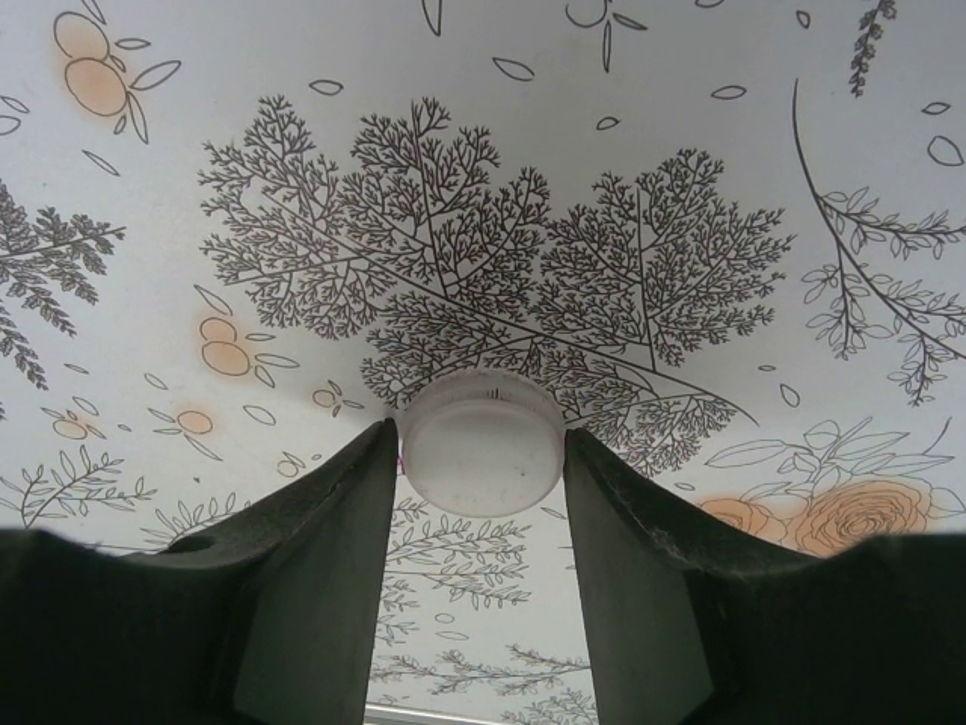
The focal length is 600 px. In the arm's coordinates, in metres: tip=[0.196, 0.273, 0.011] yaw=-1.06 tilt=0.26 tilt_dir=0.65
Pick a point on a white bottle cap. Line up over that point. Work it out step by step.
White bottle cap: pixel (482, 443)
Where the gripper would land: (479, 436)
Gap right in the picture: about 0.001 m
Gap up in the picture: about 0.008 m
Picture right, in the arm's axes = (cos(yaw), sin(yaw)) = (cos(-1.06), sin(-1.06)) = (0.489, -0.872)
Picture up, in the arm's axes = (-sin(yaw), cos(yaw)) = (0.872, 0.489)
Move = gap right * picture right + gap up * picture up = 0.001 * (0.489, -0.872) + 0.008 * (0.872, 0.489) = (0.007, 0.003) m
New position = tip + move = (0.196, 0.273) + (0.007, 0.003) = (0.203, 0.276) m
Distance to move = sqrt(0.007^2 + 0.003^2) = 0.008 m
Lined up already (within 0.02 m)? 0.008 < 0.02, so yes
